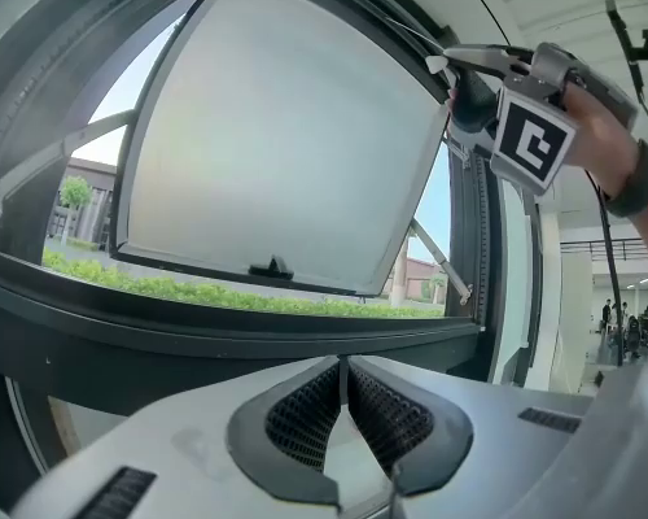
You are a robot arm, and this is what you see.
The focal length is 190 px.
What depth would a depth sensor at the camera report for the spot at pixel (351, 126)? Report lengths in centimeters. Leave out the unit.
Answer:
47.3
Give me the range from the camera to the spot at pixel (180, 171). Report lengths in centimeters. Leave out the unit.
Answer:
36.2
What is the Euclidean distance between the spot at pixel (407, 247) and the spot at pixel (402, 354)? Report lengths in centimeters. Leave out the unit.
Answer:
48.8
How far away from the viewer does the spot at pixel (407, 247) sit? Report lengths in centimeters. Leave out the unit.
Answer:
64.7
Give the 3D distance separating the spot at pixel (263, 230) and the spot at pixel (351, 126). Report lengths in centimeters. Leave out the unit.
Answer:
36.7
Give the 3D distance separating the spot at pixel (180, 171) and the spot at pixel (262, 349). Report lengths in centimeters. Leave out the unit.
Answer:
42.8
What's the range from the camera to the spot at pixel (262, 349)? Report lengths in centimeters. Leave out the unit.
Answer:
15.3
